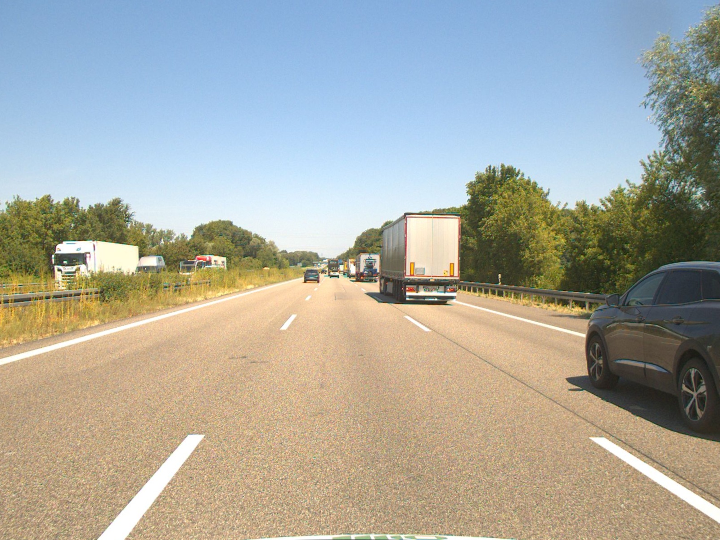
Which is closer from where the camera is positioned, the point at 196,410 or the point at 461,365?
the point at 196,410

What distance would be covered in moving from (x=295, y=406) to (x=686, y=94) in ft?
66.4

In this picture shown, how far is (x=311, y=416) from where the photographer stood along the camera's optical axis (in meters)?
7.62

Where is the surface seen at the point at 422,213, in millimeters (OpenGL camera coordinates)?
(2763, 2401, -32058)

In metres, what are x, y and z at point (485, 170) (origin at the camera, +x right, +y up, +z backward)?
(10.81, 8.13, -62.61)

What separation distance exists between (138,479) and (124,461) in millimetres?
492

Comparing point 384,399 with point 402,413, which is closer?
point 402,413

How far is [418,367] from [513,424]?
4.20 metres

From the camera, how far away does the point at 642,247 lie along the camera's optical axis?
29744 millimetres

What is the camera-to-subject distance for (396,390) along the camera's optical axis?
9.22 meters

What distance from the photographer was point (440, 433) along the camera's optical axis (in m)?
6.88

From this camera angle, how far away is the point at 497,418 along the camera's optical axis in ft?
25.0

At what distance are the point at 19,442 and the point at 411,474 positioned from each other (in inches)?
135

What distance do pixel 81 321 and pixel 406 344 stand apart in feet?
29.8

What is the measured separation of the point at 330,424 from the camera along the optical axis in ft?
23.7

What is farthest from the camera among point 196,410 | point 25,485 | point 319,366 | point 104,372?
point 319,366

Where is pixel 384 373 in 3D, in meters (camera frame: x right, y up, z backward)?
(0.36, -1.45, -10.75)

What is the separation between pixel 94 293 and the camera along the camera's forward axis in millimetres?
20921

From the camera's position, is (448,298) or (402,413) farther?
(448,298)

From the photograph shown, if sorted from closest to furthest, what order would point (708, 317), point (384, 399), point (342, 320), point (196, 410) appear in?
point (708, 317) → point (196, 410) → point (384, 399) → point (342, 320)

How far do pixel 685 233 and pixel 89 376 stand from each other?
23.1m

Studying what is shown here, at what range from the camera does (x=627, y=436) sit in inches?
266

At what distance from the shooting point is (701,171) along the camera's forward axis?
24.2 m
